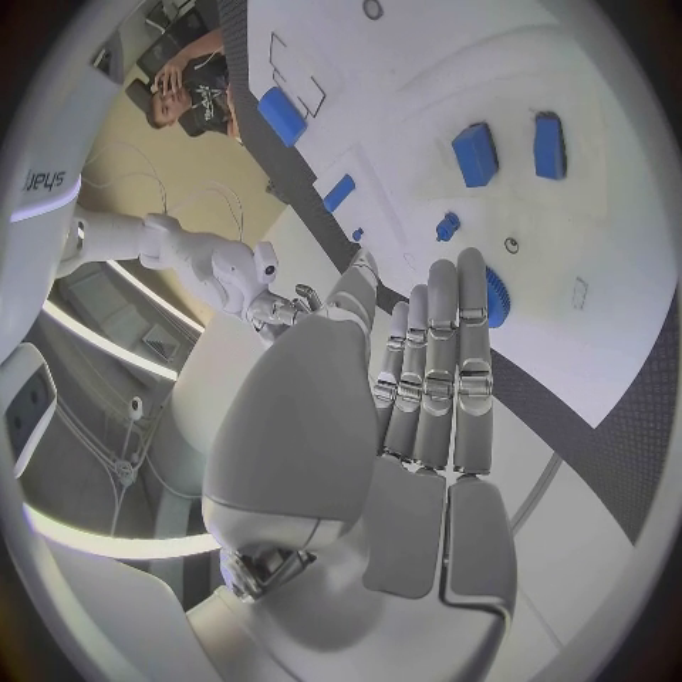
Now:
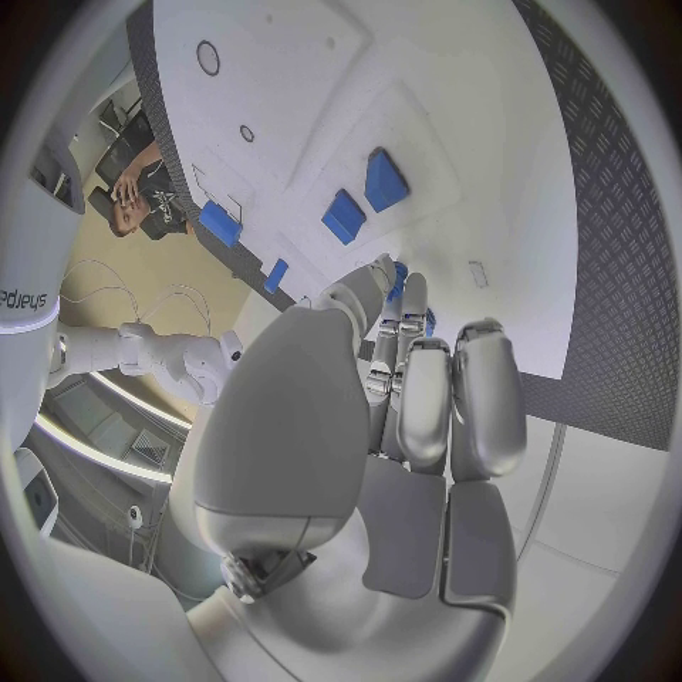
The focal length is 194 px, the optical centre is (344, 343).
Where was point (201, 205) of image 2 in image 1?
[259, 95]
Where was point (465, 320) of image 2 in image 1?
[540, 328]
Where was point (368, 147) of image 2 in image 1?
[540, 103]
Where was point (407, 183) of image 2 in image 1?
[566, 167]
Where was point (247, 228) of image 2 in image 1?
[313, 130]
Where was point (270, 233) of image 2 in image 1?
[346, 142]
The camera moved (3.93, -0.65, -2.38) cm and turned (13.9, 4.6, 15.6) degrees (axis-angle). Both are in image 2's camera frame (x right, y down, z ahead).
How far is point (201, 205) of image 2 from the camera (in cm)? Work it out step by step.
In image 1: (259, 95)
Lens distortion: too large to triangulate
Depth ≈ 24.4 cm
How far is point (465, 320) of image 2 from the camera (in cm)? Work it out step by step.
In image 1: (540, 328)
Lens distortion: too large to triangulate
Depth ≈ 14.8 cm
